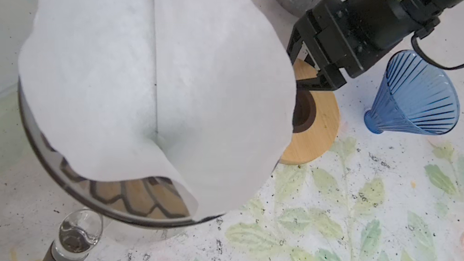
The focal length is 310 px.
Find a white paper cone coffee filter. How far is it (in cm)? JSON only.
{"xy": [154, 68], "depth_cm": 16.7}
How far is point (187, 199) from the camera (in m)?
0.112
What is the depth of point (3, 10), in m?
0.300
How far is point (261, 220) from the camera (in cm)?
31.3
